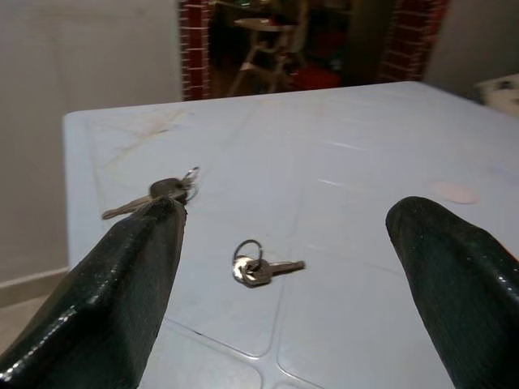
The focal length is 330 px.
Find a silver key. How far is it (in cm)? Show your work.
Pixel: (175, 188)
Opposite edges: (102, 217), (194, 184)
Span in the image = √((194 - 102)² + (217 - 184)²) = 98 px
Actual span ≈ 9.1 cm
Depth = focal length · actual span / span in the image = 330 · 9.1 / 98 = 30.6 cm
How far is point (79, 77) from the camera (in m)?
0.828
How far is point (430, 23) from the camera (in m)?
1.112
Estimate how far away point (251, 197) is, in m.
0.328
